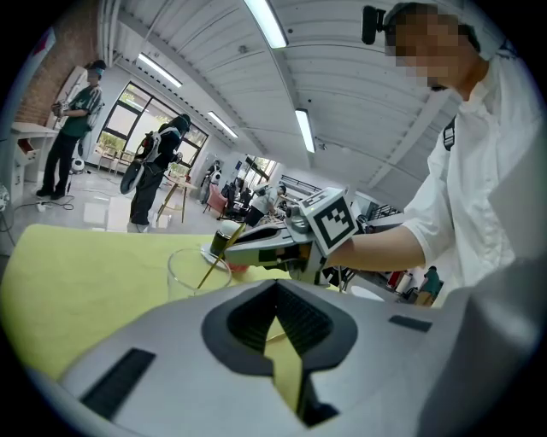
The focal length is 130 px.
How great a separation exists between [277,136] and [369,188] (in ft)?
9.528

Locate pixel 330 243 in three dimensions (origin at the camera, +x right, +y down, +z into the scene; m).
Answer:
(0.074, 0.035, 0.159)

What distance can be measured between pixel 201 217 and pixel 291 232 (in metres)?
3.231

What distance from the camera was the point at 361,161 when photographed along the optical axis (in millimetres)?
2447

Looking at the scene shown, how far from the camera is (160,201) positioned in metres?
2.417

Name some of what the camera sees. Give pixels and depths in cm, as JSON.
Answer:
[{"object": "cup", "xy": [193, 274], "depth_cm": 16.0}]

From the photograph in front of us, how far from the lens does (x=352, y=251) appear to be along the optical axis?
0.666 feet

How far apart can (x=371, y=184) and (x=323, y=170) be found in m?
1.451

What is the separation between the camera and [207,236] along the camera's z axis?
424mm

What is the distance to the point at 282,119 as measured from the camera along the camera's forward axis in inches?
94.32

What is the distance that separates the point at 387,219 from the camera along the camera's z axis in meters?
4.342

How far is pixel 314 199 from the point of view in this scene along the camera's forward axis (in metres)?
0.191

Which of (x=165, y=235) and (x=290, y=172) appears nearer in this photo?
(x=165, y=235)

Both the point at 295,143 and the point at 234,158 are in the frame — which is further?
the point at 234,158

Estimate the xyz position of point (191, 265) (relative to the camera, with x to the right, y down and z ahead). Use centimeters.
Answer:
(-11.8, 7.1, 16.3)

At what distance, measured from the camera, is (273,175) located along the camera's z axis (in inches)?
169.36

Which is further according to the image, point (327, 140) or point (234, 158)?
point (234, 158)

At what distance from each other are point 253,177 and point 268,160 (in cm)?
81.0
